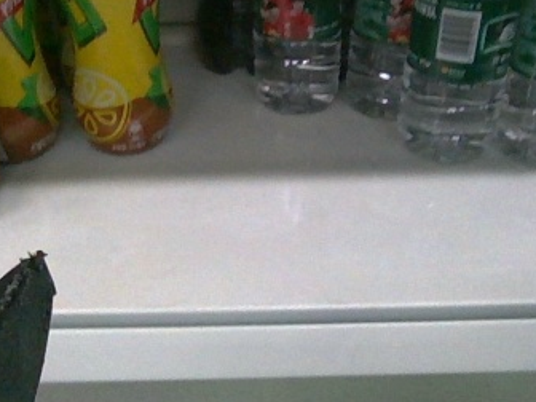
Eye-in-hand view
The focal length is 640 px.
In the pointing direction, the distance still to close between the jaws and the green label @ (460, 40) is 27.8 centimeters.
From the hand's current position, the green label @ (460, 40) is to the right.
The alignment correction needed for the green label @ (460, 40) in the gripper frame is 11.3 centimeters right and 6.9 centimeters down.
